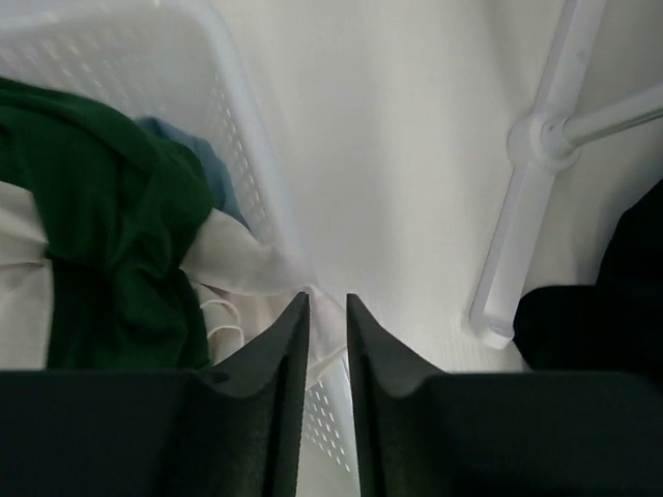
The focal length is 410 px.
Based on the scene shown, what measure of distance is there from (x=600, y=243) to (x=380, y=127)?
236 millimetres

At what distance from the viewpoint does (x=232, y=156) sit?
0.794 feet

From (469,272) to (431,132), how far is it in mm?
128

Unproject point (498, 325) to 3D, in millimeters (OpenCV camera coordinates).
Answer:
(136, 60, 331)

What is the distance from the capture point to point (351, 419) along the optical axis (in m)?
0.22

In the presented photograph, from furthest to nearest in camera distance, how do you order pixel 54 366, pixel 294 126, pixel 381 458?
pixel 294 126, pixel 54 366, pixel 381 458

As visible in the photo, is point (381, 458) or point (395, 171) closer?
point (381, 458)

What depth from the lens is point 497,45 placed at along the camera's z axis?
1.217 feet

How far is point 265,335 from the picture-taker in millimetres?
101

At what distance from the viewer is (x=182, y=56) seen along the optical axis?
0.795 feet

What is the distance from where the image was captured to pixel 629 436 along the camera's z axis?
31 mm

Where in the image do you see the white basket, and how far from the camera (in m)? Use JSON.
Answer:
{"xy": [239, 115], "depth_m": 0.223}

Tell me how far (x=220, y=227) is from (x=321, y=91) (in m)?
0.18

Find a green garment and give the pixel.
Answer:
(115, 207)

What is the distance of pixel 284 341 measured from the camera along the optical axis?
96 millimetres

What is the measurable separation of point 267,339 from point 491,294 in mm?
279

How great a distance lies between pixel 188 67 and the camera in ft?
0.81

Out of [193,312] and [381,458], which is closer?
[381,458]

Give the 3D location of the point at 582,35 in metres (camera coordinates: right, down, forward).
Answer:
(0.231, -0.200, 0.369)
